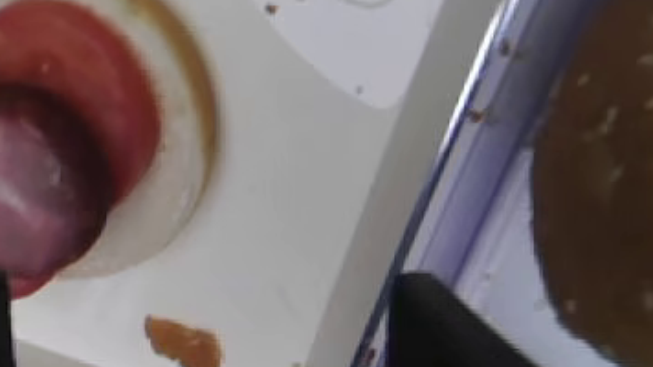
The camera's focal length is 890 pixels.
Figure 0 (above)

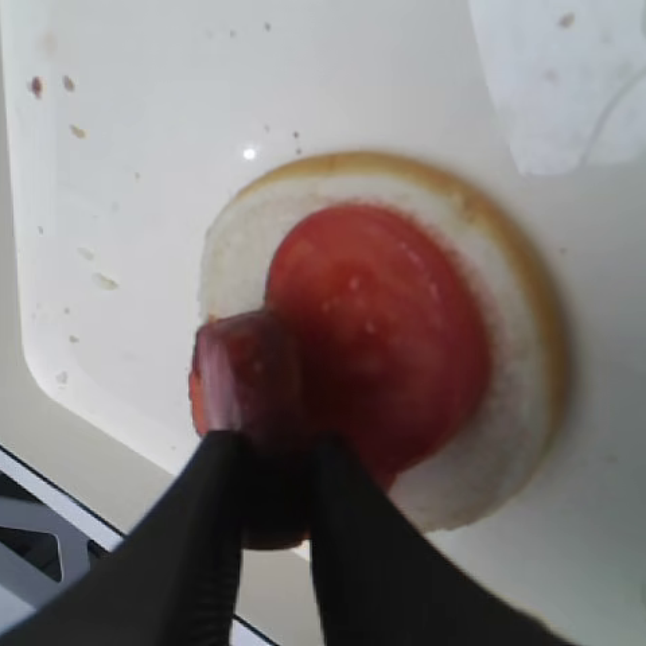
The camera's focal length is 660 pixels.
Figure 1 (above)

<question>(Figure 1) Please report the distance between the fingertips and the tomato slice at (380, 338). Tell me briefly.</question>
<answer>The distance separating the tomato slice at (380, 338) from the fingertips is 3.7 cm.</answer>
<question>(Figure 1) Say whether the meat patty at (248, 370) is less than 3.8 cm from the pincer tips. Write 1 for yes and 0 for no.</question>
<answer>1</answer>
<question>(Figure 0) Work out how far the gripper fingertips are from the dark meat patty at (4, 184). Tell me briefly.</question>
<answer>The dark meat patty at (4, 184) lies roughly 10.4 cm from the fingertips.</answer>
